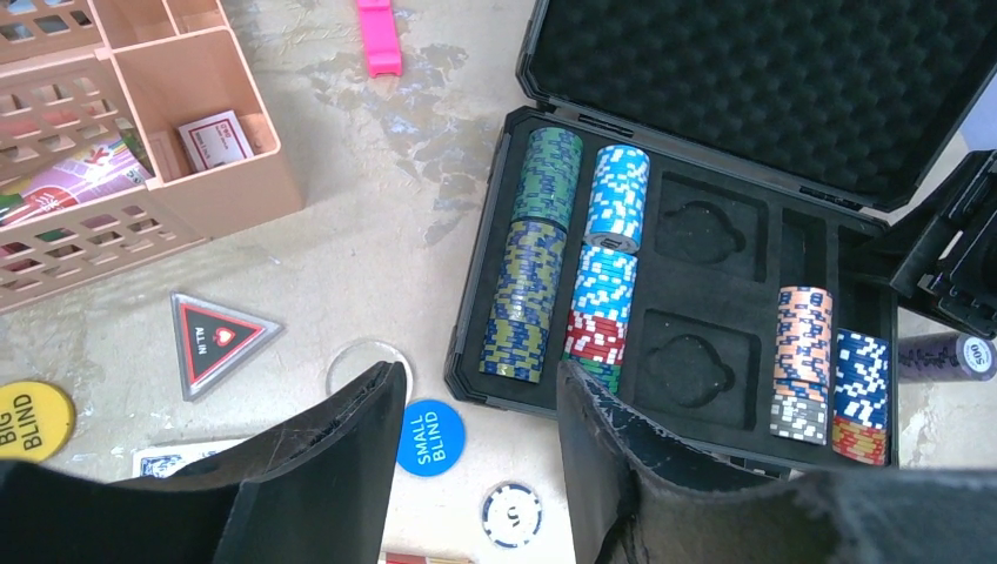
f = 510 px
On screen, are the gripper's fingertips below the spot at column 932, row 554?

no

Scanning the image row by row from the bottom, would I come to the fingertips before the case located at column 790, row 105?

yes

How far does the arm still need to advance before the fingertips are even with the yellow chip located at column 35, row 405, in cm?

6.7 cm

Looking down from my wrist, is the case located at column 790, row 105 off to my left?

no

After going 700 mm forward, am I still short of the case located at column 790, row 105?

no

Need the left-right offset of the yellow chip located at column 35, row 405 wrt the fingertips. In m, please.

0.271 m left

